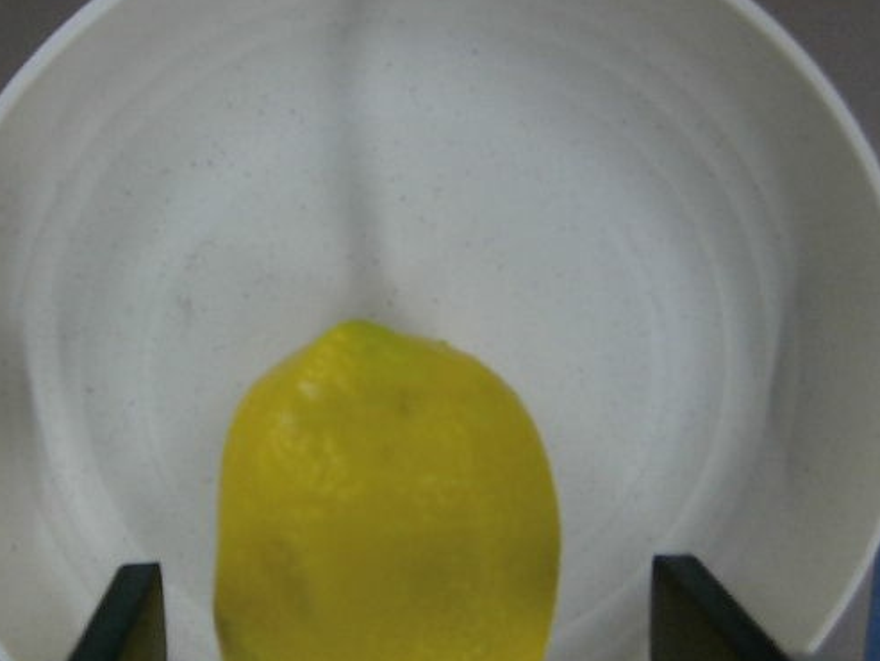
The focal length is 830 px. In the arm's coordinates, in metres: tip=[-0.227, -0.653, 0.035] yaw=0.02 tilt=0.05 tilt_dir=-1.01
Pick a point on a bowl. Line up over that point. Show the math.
Bowl: pixel (473, 118)
Where the gripper would land: (402, 581)
Error right in the image ~ 0.018 m
Error up in the image ~ 0.089 m
Image right, in the arm's axes = (cos(yaw), sin(yaw)) = (cos(0.02), sin(0.02)) = (1.000, 0.020)
Image up, in the arm's axes = (-sin(yaw), cos(yaw)) = (-0.020, 1.000)
Move = error right * image right + error up * image up = 0.018 * (1.000, 0.020) + 0.089 * (-0.020, 1.000) = (0.016, 0.089) m
New position = tip + move = (-0.227, -0.653) + (0.016, 0.089) = (-0.211, -0.564) m
Length of the move = sqrt(0.016**2 + 0.089**2) = 0.090 m
Lined up already (within 0.02 m)? 0.090 >= 0.02, so no
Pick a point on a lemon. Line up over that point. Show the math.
Lemon: pixel (386, 576)
Where the gripper would land: (402, 581)
Error right in the image ~ -0.005 m
Error up in the image ~ 0.013 m
Image right, in the arm's axes = (cos(yaw), sin(yaw)) = (cos(0.02), sin(0.02)) = (1.000, 0.020)
Image up, in the arm's axes = (-sin(yaw), cos(yaw)) = (-0.020, 1.000)
Move = error right * image right + error up * image up = -0.005 * (1.000, 0.020) + 0.013 * (-0.020, 1.000) = (-0.005, 0.013) m
New position = tip + move = (-0.227, -0.653) + (-0.005, 0.013) = (-0.232, -0.640) m
Length of the move = sqrt((-0.005)**2 + 0.013**2) = 0.014 m
Lined up already (within 0.02 m)? 0.014 < 0.02, so yes
